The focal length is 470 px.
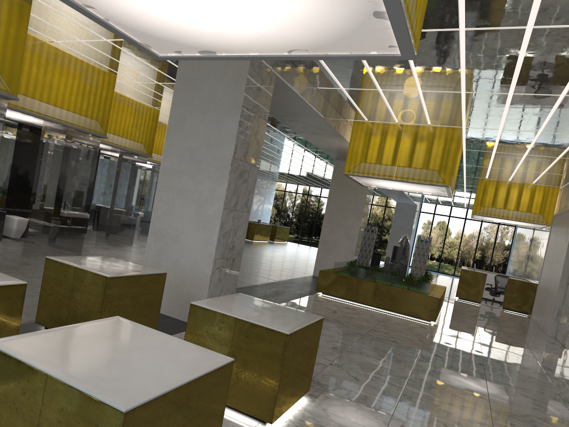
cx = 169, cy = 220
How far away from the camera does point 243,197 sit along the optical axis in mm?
9868

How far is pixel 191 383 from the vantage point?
3406mm

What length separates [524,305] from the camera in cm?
2143

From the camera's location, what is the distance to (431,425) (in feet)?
21.0

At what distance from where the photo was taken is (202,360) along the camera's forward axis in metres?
3.84

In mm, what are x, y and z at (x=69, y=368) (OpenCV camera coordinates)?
(-671, 989, 3181)

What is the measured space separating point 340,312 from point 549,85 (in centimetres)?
727

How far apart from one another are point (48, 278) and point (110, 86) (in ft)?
30.4

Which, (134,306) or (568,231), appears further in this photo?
(568,231)

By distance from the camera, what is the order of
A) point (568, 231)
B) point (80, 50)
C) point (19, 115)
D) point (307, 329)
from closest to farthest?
point (307, 329) → point (80, 50) → point (19, 115) → point (568, 231)

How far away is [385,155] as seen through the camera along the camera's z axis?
14.9m

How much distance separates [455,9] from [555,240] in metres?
16.6

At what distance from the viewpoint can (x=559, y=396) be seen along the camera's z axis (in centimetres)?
903

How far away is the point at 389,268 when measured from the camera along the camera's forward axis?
1678 cm

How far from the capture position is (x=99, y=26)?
1076cm

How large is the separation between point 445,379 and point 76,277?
22.9ft

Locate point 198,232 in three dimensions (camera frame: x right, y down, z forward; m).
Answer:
(0.58, 0.24, 9.42)

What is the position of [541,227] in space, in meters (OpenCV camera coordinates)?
(18.02, 0.31, 22.96)

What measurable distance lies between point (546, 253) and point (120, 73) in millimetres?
19318

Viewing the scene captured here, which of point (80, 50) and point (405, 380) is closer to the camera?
point (405, 380)

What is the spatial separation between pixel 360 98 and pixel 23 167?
10940 mm

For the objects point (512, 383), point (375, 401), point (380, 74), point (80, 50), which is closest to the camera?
point (375, 401)

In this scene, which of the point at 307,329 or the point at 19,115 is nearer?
the point at 307,329
